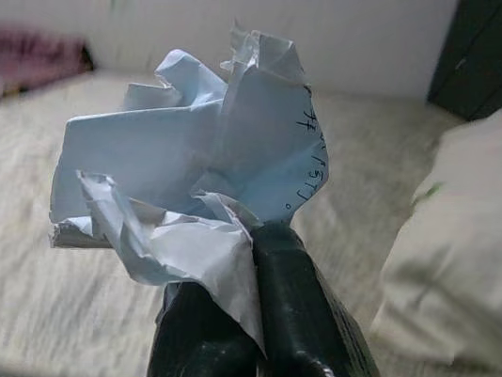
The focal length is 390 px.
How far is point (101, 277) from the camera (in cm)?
38.2
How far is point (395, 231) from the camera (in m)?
0.51
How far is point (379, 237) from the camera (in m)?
0.50
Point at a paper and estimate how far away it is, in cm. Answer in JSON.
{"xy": [196, 136], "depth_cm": 10.2}
